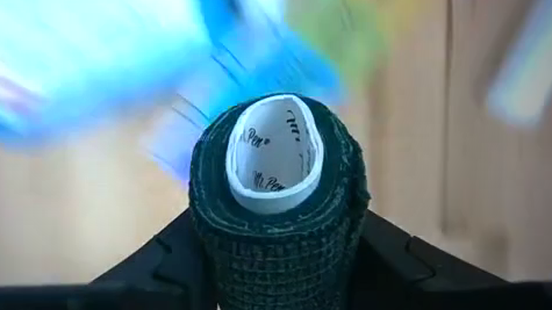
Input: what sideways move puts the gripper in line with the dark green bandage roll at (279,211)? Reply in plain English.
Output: Estimate: 0.4 centimeters left.
